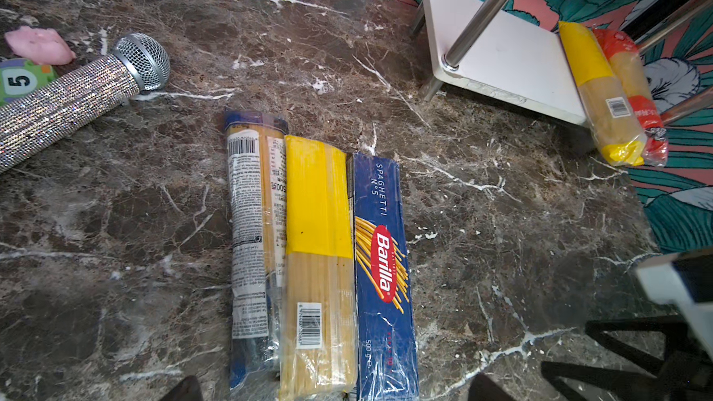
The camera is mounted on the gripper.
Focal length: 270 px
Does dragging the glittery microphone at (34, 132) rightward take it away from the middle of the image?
no

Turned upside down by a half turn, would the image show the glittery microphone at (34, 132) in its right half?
yes

